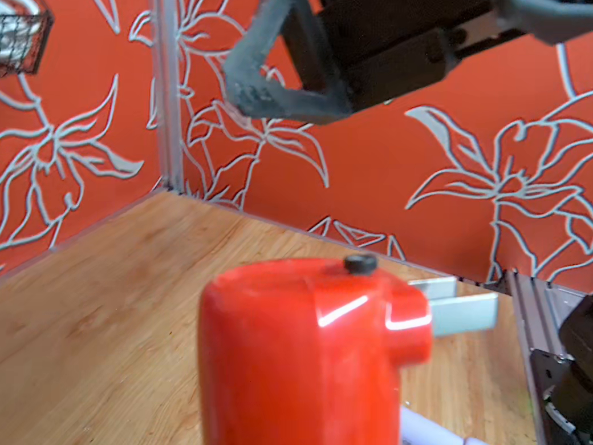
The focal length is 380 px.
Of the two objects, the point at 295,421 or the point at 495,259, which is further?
the point at 495,259

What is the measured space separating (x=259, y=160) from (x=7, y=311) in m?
0.502

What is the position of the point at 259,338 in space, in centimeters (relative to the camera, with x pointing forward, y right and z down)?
(5.7, -0.5, 1.7)

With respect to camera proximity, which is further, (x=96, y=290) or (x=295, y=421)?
(x=96, y=290)

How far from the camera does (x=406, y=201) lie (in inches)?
29.62

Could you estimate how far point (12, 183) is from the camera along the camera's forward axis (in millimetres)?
548

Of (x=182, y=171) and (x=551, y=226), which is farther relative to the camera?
(x=182, y=171)

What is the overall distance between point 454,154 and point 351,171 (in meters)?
0.190

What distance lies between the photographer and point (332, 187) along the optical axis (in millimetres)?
797

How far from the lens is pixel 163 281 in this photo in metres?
0.577

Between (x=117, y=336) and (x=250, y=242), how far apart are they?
282mm

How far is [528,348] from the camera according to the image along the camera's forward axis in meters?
0.543

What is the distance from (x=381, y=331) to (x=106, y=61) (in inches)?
28.99

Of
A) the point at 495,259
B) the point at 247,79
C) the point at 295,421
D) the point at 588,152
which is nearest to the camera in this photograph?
the point at 295,421

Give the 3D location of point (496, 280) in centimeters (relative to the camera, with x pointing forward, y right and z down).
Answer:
(74.6, 39.8, 11.0)

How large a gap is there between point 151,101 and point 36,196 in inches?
11.75

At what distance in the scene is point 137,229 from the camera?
0.693 m

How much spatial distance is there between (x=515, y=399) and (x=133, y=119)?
0.763 metres

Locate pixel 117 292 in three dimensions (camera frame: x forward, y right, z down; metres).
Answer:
(0.543, -0.253, 0.095)

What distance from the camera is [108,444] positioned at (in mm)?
359

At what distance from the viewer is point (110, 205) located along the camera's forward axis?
2.438 ft

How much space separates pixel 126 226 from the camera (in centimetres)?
69.9

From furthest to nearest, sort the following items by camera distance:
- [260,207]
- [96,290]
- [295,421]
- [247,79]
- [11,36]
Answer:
[260,207]
[96,290]
[11,36]
[247,79]
[295,421]
